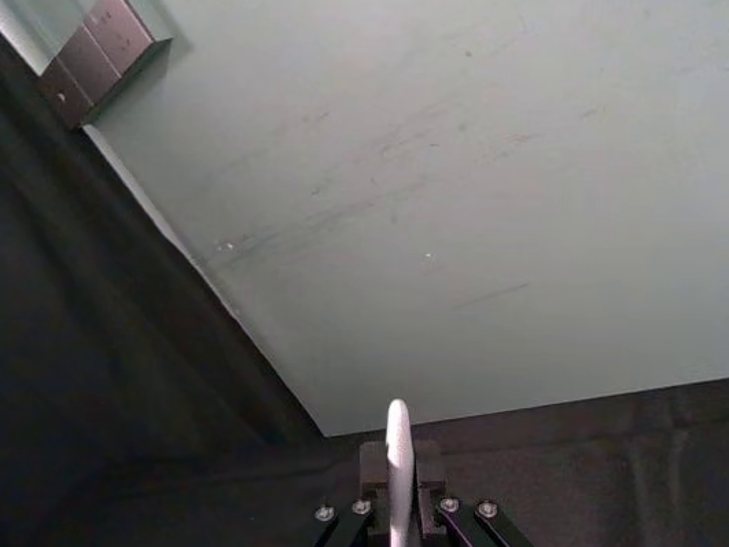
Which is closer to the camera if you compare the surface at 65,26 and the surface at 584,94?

The surface at 584,94

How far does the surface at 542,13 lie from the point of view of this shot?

Approximately 55cm

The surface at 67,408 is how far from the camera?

Approximately 87cm

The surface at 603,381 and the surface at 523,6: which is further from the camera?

The surface at 603,381

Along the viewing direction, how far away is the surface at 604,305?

Approximately 70cm

